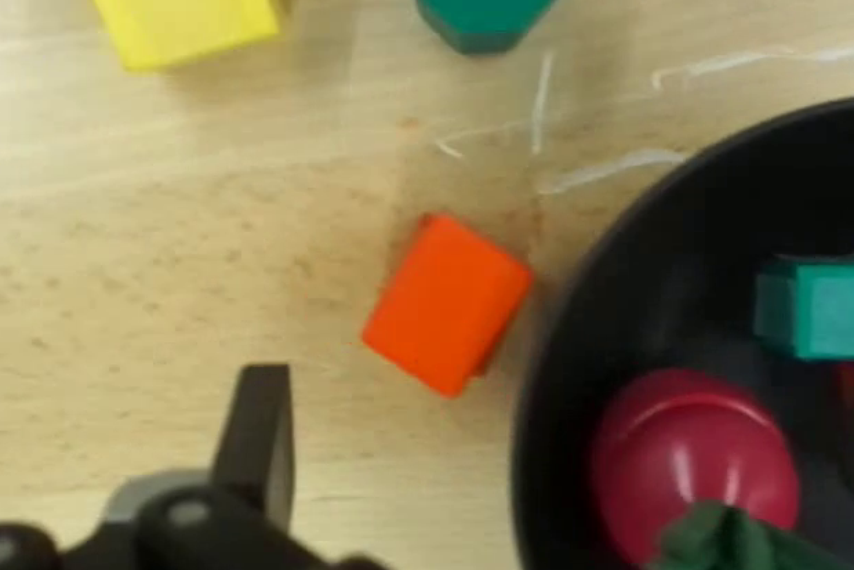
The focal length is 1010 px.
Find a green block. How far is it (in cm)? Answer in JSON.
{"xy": [843, 309], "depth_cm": 25.2}
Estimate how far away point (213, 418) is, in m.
0.299
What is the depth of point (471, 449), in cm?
29.9
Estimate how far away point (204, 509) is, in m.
0.112
